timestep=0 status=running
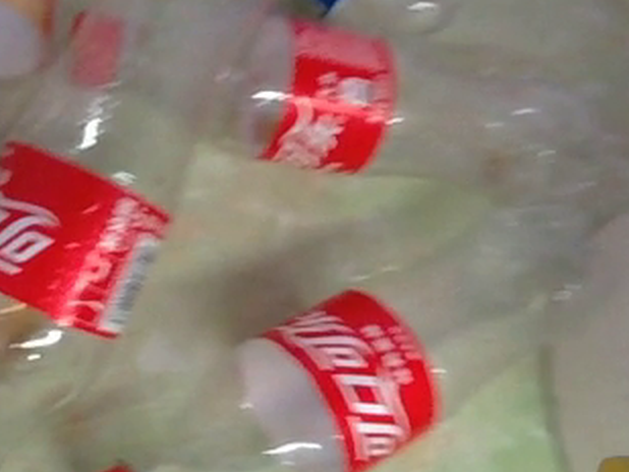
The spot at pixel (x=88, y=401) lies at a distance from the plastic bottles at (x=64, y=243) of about 0.086 m.
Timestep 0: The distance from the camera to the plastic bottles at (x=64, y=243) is 0.239 m.
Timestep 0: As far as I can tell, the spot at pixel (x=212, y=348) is 0.328 m from the camera.
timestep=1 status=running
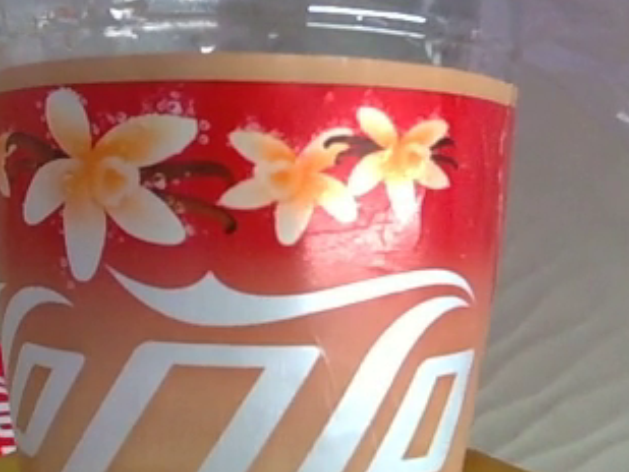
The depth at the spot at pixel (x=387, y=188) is 0.064 m.
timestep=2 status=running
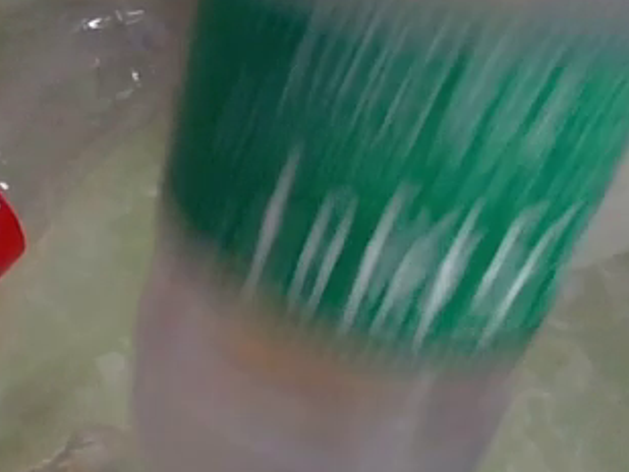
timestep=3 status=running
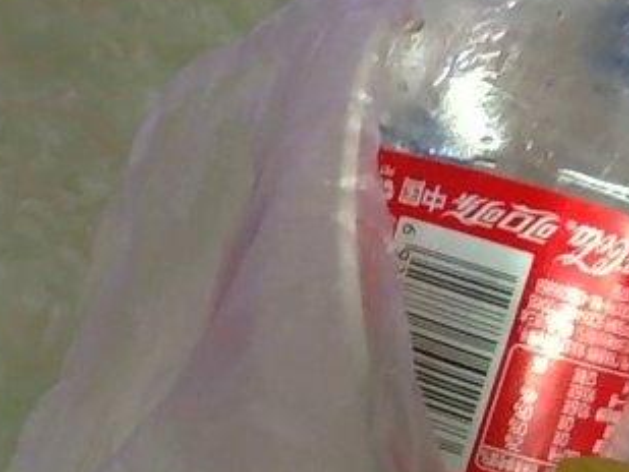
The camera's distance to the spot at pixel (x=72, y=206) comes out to 0.437 m.
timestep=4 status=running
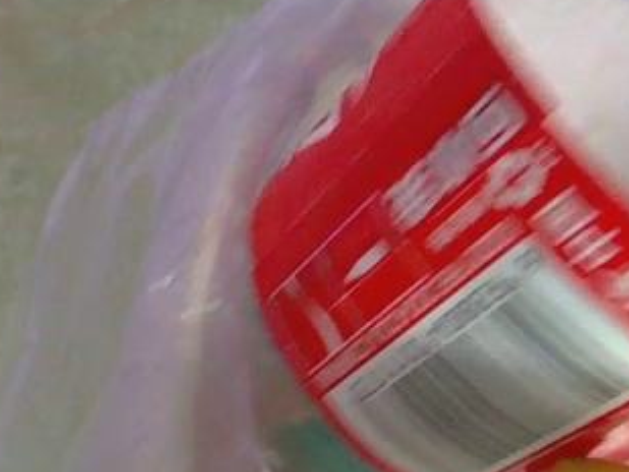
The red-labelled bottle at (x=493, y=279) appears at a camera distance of 0.086 m.
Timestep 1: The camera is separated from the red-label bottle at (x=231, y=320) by 0.061 m.
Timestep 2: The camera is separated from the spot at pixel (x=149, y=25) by 0.373 m.
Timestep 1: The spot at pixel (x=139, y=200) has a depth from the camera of 0.061 m.
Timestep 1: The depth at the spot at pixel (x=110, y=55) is 0.061 m.
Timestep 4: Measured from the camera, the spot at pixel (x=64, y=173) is 0.448 m away.
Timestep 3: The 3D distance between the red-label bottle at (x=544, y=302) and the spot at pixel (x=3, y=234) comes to 0.341 m.
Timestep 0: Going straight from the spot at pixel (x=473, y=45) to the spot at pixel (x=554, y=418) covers 0.198 m.
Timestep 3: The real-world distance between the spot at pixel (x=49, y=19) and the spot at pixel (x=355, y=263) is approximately 0.445 m.
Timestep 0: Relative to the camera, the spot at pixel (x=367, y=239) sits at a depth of 0.375 m.
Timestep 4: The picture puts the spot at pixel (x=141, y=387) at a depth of 0.101 m.
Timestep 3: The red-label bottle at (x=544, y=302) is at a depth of 0.129 m.
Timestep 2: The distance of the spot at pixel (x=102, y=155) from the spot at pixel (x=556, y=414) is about 0.270 m.
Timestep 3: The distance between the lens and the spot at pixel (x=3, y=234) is 0.406 m.
